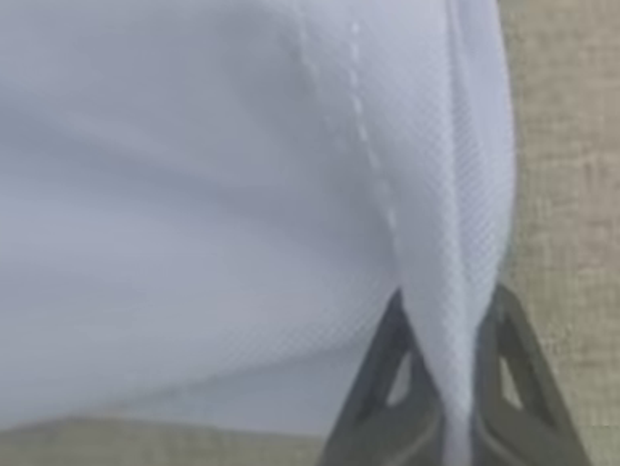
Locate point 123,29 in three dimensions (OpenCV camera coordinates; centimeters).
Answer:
(-3.2, -3.6, 14.6)

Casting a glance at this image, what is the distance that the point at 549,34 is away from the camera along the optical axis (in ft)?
0.457

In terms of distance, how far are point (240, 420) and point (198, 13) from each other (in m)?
0.071

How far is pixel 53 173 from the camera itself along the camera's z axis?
155 millimetres

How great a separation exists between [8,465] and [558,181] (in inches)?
4.47

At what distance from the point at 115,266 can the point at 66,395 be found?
24 mm

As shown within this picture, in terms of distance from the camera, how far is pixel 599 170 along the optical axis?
0.438ft

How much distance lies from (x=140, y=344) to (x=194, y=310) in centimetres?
1.1

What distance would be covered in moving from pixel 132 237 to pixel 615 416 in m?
0.091

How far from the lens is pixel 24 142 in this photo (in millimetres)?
156

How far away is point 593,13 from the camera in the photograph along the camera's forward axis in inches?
5.42

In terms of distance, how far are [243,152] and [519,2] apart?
5.6 centimetres

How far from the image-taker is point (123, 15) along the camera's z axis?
0.145 meters

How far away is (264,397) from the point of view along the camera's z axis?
142 millimetres

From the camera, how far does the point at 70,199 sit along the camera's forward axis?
0.506 feet

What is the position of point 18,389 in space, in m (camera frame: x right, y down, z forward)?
(-0.052, 0.028, 0.152)

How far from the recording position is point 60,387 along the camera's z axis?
0.492 feet

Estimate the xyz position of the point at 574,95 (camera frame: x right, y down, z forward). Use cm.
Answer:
(4.7, -2.4, 13.7)
